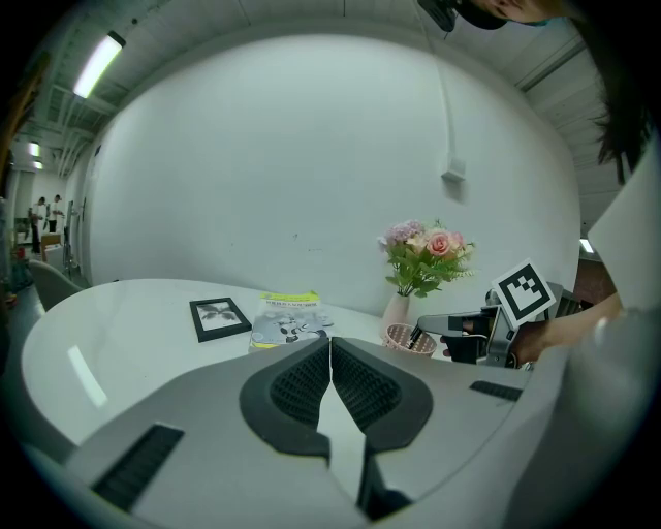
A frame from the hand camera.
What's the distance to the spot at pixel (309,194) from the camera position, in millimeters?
506 mm
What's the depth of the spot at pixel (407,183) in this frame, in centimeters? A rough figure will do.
48 cm
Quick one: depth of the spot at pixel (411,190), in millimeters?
484 mm
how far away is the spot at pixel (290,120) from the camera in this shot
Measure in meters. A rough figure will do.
0.46 m
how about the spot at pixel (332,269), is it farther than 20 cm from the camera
yes
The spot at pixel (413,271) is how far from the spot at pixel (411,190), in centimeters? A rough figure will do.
33 cm
